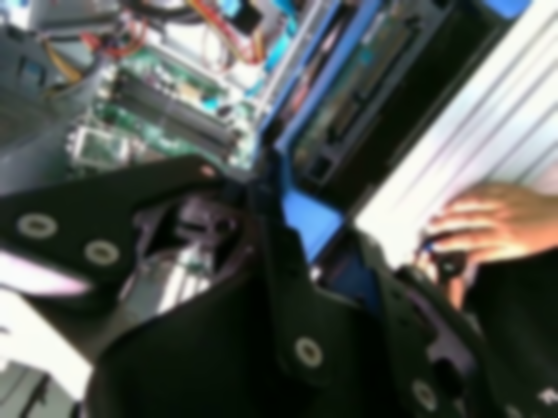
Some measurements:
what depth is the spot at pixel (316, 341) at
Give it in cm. 6.8 centimetres
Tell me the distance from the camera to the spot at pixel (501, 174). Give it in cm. 44.1 centimetres
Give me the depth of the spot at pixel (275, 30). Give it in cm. 34.7 centimetres
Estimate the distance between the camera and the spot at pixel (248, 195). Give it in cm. 11.2 centimetres
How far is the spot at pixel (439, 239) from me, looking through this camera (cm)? 46.3 centimetres
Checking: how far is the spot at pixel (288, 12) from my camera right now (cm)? 25.8 centimetres
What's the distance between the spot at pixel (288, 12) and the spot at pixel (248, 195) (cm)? 20.4 centimetres
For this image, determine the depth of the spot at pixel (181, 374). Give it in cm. 5.8 centimetres
